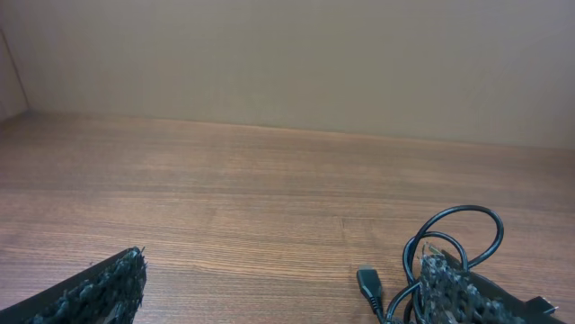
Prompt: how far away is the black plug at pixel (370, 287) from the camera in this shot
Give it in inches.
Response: ~11.0 in

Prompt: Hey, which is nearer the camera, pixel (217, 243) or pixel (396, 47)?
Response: pixel (217, 243)

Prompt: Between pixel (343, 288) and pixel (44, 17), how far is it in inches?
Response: ~26.5 in

